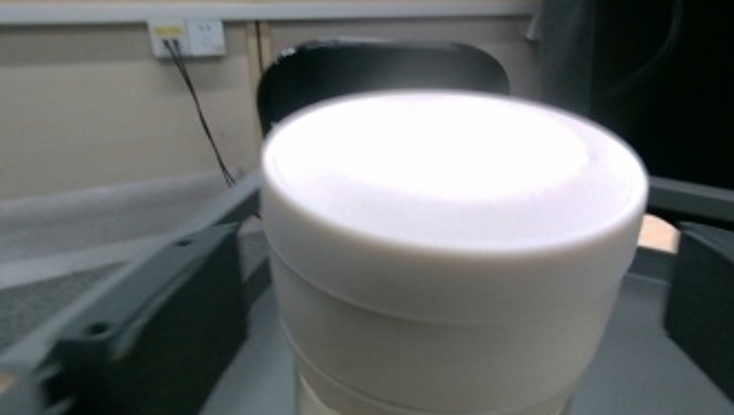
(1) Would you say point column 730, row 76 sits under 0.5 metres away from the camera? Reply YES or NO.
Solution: NO
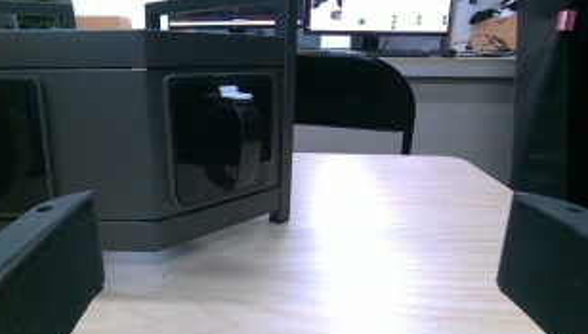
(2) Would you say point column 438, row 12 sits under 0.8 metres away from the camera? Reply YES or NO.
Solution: NO
